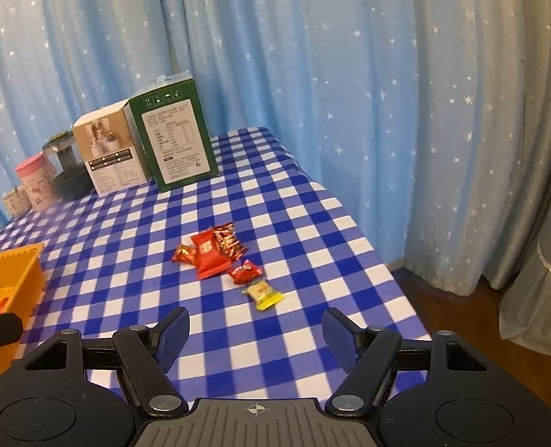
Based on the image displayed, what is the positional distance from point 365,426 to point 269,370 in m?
0.248

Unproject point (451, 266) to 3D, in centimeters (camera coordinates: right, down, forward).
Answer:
(70.9, 16.5, 110.2)

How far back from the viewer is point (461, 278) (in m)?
1.103

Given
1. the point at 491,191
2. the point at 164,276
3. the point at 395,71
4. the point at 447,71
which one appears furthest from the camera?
the point at 491,191

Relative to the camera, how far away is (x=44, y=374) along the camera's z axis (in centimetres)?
5.2

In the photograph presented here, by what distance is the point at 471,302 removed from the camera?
1.119 metres

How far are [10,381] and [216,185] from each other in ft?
1.805

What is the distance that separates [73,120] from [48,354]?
105.7cm

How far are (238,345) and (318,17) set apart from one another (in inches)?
31.13

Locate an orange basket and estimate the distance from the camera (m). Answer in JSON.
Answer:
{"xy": [13, 267], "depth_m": 0.407}

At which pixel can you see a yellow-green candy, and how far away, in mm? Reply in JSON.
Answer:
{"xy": [263, 293], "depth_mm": 344}

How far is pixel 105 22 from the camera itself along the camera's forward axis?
704mm

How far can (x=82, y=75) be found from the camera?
0.757 m

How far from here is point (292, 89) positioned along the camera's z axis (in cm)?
82.4

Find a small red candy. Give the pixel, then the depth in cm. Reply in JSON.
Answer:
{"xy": [245, 272], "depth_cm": 37.0}

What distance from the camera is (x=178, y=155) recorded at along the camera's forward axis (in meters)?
0.573

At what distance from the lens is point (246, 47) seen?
76.1cm

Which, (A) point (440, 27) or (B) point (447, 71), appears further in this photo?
(B) point (447, 71)

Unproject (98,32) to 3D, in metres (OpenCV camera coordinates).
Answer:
(-0.529, -0.602, 0.712)

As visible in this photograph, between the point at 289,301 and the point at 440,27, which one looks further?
the point at 440,27
